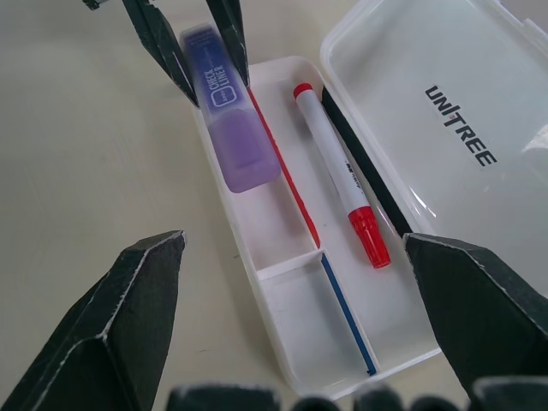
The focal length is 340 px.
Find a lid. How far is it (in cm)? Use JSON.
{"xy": [438, 86], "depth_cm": 17.8}
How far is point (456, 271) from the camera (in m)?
0.077
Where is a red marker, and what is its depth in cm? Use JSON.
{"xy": [354, 201], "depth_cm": 18.4}
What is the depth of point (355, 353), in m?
0.160
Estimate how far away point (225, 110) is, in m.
0.156
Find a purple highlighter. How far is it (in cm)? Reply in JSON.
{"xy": [246, 156], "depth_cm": 14.3}
